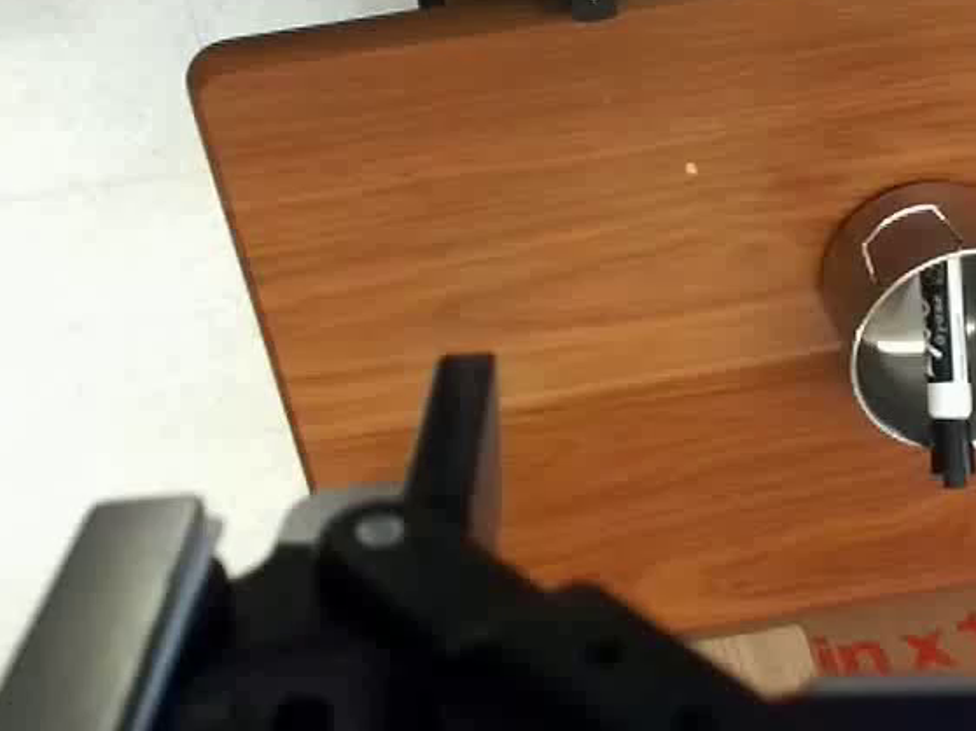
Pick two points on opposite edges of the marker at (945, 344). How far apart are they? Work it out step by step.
True span ~ 9.5 cm
Endpoints: (940, 264), (955, 487)
Apparent span = sqrt((955 - 940)**2 + (487 - 264)**2) = 224 px
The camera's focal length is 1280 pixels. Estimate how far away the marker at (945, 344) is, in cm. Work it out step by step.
Depth = focal length * true span / apparent span = 1280 * 9.5 / 224 = 54.3 cm
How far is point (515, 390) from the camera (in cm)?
60.2
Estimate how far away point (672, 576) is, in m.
0.669
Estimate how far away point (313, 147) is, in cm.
53.3
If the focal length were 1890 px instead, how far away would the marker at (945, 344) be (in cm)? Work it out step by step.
Depth = focal length * true span / apparent span = 1890 * 9.5 / 224 = 80.2 cm
